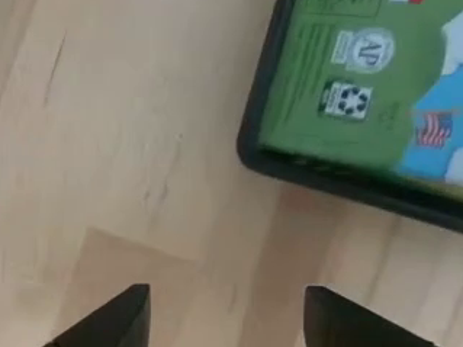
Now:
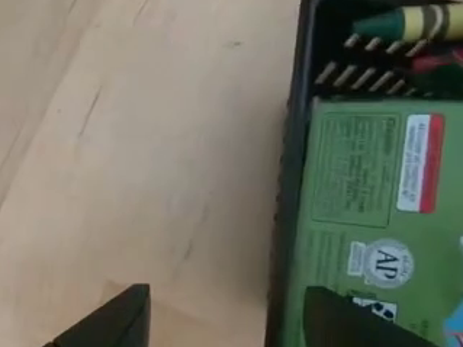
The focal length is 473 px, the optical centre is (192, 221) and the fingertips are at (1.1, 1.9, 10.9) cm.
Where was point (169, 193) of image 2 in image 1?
[140, 139]
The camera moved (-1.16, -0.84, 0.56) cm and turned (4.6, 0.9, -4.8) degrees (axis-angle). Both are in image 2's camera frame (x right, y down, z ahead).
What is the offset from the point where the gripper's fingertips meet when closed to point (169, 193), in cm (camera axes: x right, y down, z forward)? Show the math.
In image 1: (140, 139)
Lens distortion: small
With the camera's turn undone = (140, 139) rotated by (-4.6, -0.9, 4.8) degrees = (138, 173)
Parallax in x = 138 - 169 = -31 px
Pixels from centre = 138 - 192 = -54 px
Depth = (focal length × move right - pixels from centre × move ahead) / parallax = (473 × (-1.16) - (-54) × 0.56) / (-31) = (-548.68 - (-30.24)) / (-31) = -518.44 / (-31) = 16.7 cm
Right of the camera = (x - centre x) × depth / focal length = (169 - 192) × 16.7 / 473 = -0.8 cm
Down from the camera = (y - centre y) × depth / focal length = (193 - 221) × 16.7 / 473 = -1.0 cm
Offset = (right, down, depth) - fingertips = (-0.8, -1.0, 16.7) - (1.1, 1.9, 10.9) = (-1.9, -2.9, 5.8) cm
Between the fingers? no
